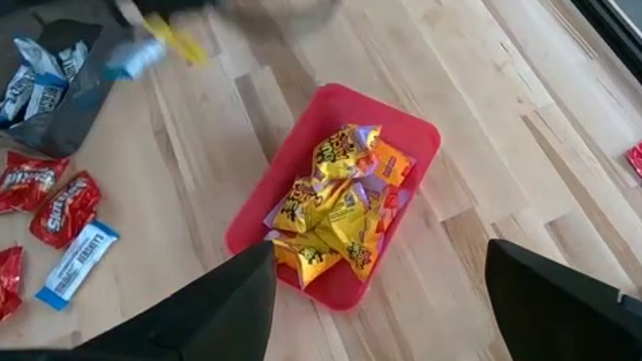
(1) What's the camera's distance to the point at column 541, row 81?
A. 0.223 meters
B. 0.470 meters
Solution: B
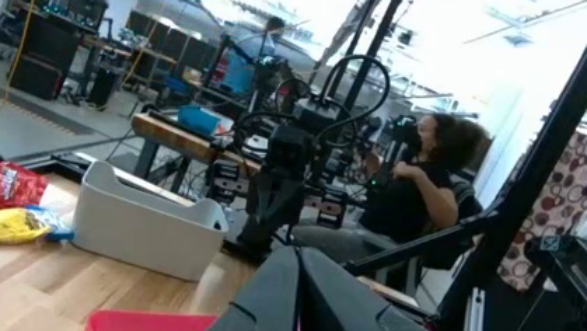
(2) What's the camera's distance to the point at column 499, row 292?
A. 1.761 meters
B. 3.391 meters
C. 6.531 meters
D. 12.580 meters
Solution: B
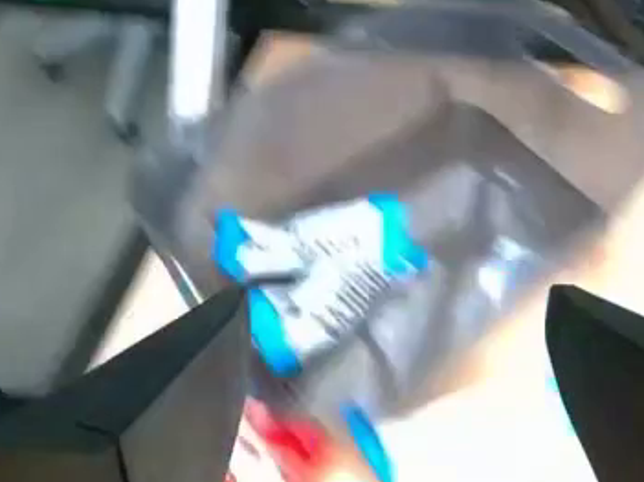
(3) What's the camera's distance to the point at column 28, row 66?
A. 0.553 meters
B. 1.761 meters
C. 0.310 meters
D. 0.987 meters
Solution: B
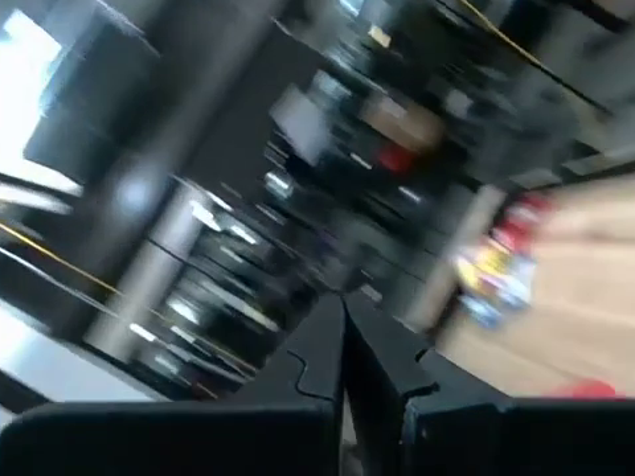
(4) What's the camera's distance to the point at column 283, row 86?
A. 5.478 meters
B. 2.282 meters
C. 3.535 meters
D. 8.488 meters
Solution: C
